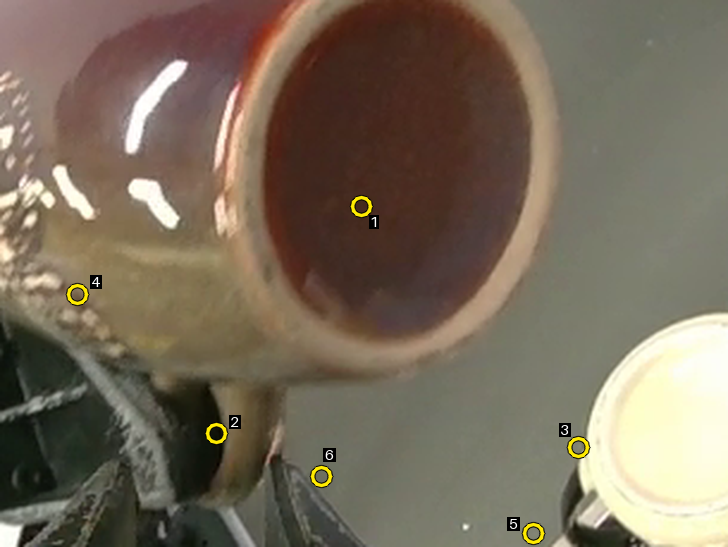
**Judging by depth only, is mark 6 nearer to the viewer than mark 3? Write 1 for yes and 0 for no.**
0

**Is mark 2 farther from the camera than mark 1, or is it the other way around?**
mark 2

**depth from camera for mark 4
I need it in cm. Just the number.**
10.8

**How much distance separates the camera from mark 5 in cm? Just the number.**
44.6

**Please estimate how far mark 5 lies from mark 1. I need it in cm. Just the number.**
38.0

